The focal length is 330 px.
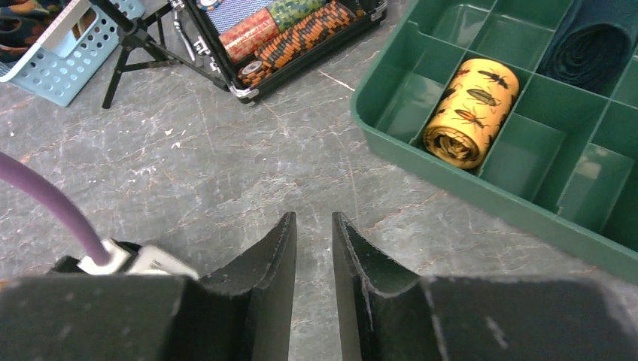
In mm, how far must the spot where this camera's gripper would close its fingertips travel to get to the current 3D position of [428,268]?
206

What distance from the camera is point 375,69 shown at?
0.955 ft

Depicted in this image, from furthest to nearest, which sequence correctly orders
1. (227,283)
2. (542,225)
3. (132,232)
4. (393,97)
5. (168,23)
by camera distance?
(168,23) > (132,232) > (393,97) > (542,225) > (227,283)

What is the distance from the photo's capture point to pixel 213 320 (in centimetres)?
4.2

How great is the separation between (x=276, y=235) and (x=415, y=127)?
0.280 m

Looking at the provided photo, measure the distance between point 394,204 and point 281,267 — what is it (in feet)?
0.867

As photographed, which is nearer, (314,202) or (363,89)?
(363,89)

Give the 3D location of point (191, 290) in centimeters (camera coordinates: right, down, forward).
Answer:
(-1.4, 1.2, 3.5)

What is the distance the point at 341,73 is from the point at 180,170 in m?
0.231

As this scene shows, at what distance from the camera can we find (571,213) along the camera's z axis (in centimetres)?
29.9

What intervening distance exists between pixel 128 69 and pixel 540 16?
49.5 centimetres

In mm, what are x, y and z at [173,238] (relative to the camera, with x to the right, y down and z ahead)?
(-168, 66, 377)

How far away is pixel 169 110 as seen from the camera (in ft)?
1.417

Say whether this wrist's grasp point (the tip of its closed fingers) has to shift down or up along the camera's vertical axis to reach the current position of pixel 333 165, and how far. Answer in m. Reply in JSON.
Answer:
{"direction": "up", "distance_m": 0.034}

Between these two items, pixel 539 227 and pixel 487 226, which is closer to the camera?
pixel 539 227

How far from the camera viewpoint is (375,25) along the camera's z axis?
0.389m

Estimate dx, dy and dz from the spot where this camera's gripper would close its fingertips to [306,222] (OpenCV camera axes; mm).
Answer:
(-10, 28, 200)

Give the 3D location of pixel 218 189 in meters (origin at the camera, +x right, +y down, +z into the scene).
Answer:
(-0.116, 0.009, 0.383)

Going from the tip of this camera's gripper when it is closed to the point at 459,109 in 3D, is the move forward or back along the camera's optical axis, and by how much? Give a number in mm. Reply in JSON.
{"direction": "forward", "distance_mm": 118}

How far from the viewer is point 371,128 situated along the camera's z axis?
0.274 metres

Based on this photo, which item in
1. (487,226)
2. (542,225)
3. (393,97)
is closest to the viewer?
(542,225)

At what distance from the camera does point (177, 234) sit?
1.240ft

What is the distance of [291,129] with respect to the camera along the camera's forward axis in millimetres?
386

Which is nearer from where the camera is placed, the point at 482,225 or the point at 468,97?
the point at 468,97

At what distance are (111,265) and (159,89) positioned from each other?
1.095 feet

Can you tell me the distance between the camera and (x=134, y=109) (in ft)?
1.461

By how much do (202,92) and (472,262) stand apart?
0.378 m
